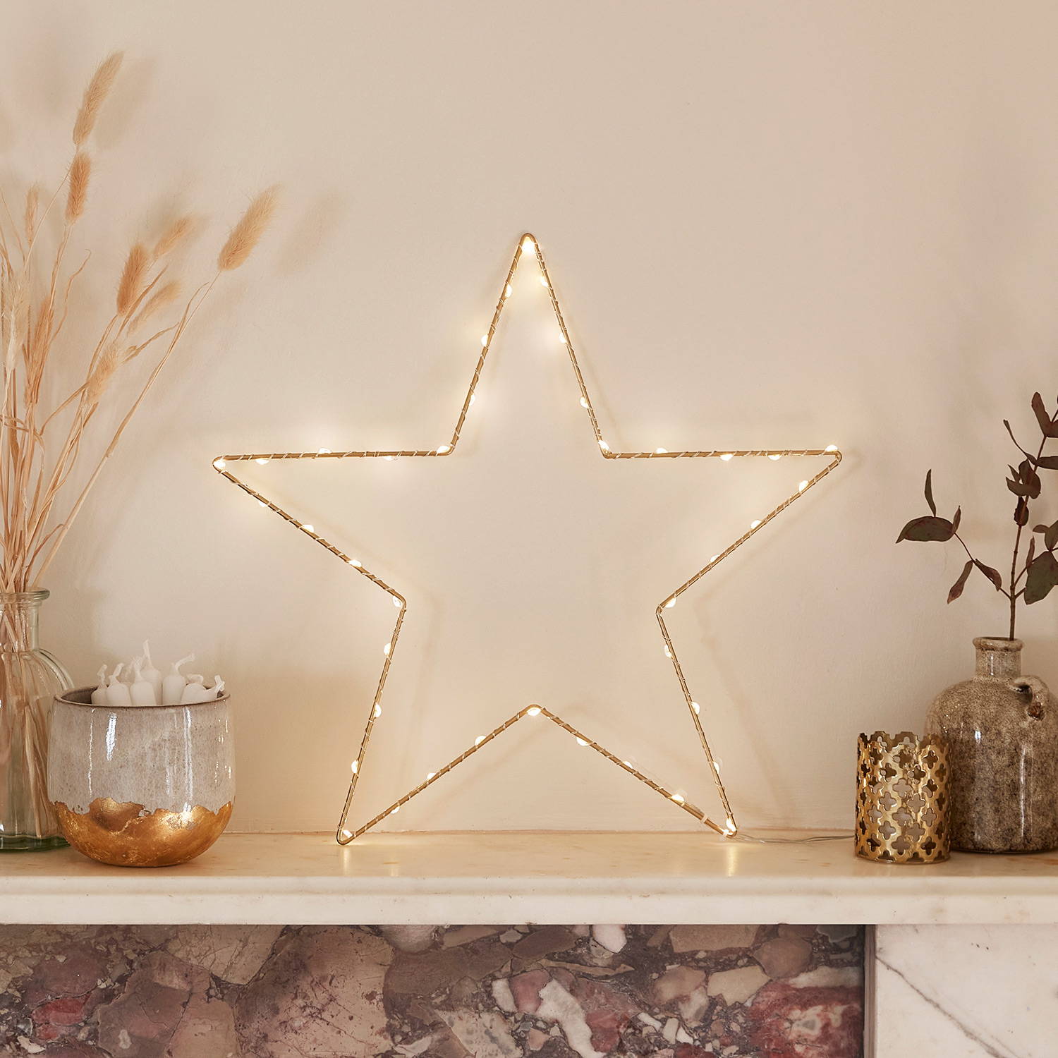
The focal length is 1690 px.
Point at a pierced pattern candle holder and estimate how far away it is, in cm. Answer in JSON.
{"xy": [901, 799], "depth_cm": 102.4}
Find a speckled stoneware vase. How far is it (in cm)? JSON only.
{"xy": [141, 778], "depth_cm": 99.2}
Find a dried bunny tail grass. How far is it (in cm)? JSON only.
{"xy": [95, 96], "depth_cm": 105.1}
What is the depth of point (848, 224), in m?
1.108
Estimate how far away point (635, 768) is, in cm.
111.2
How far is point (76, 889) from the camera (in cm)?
98.1
